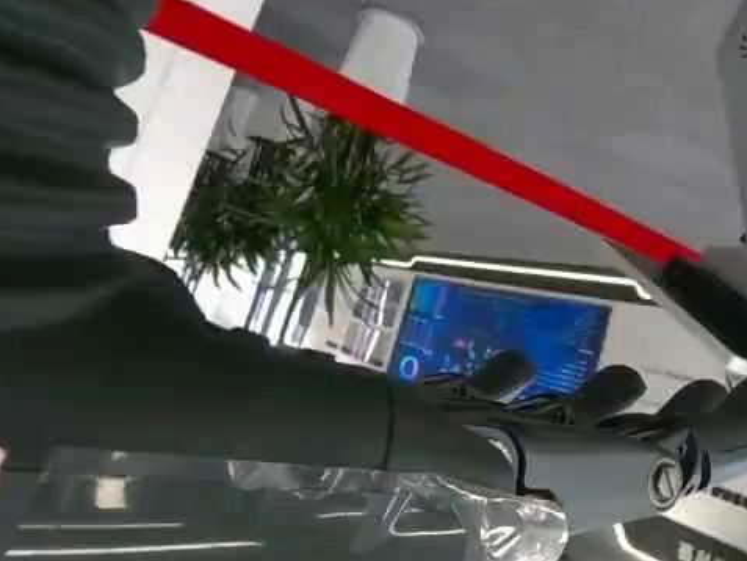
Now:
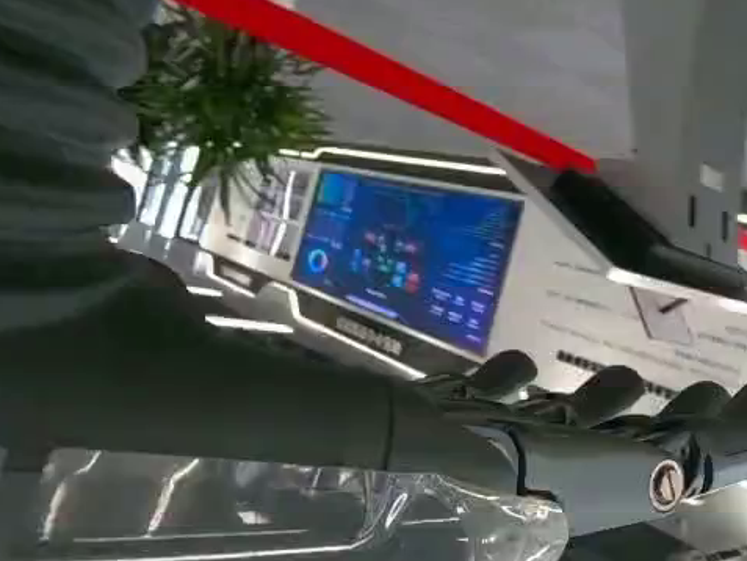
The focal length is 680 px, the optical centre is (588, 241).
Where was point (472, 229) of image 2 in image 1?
[560, 335]
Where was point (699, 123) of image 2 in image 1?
out of view
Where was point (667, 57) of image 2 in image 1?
out of view
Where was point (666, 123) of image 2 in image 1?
out of view
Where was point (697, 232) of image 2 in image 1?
out of view
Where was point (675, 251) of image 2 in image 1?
out of view
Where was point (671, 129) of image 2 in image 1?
out of view
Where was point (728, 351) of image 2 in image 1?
out of view
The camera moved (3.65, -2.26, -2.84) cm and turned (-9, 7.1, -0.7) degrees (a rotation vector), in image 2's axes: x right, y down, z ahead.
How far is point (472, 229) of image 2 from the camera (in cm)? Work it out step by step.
Match in image 1: (560, 335)
Lens distortion: small
With the camera's turn undone = (560, 335) rotated by (9, -7.1, 0.7) degrees = (475, 227)
Parallax in x = 475 − 472 = 3 px, too small to triangulate
Depth ≈ 689.9 cm
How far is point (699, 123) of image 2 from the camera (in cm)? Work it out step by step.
Match in image 1: out of view, so can't triangulate
Depth ≈ 101.3 cm
